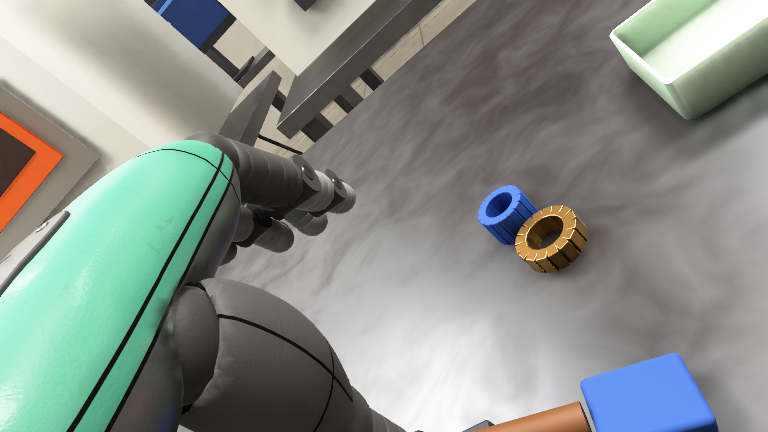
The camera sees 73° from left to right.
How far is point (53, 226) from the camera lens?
3.84 inches

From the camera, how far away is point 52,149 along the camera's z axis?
58.30 inches

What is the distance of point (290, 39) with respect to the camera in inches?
52.16

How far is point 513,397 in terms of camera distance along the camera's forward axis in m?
0.29

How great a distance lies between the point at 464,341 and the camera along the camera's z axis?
347 millimetres

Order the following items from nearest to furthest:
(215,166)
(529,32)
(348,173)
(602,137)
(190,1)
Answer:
(215,166)
(602,137)
(529,32)
(348,173)
(190,1)

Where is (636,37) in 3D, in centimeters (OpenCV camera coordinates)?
(18.8, -13.3, 38.9)

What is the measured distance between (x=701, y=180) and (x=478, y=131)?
24.4 cm

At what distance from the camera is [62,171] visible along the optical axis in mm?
1534

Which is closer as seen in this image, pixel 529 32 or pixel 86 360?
pixel 86 360

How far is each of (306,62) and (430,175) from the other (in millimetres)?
939

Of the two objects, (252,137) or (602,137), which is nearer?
(602,137)

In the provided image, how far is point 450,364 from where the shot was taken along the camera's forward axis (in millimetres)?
343

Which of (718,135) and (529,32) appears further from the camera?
(529,32)

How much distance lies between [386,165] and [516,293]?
0.31 metres

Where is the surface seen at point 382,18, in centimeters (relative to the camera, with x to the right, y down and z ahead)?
(-0.4, -48.7, 129.0)

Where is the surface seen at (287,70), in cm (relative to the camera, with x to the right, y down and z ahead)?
(-83.1, -125.2, 450.6)

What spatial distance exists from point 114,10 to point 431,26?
2692mm

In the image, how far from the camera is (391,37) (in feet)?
4.09

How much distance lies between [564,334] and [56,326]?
0.884ft

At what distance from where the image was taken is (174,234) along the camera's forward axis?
100mm

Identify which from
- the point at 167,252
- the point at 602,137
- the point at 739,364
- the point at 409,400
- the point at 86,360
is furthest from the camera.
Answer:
the point at 602,137

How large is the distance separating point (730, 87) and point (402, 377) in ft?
0.91
